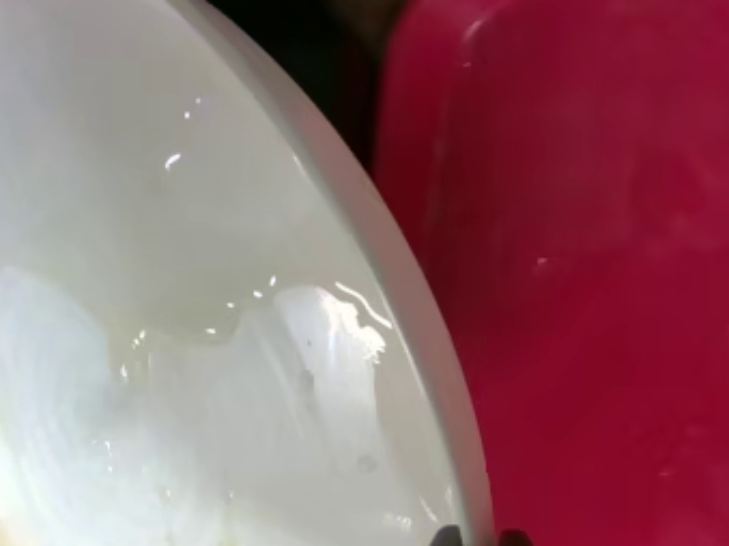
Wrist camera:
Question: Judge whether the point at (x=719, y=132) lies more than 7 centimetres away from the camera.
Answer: yes

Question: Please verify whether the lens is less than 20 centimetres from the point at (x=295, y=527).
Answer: yes

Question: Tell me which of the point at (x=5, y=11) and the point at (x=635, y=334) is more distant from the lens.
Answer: the point at (x=635, y=334)

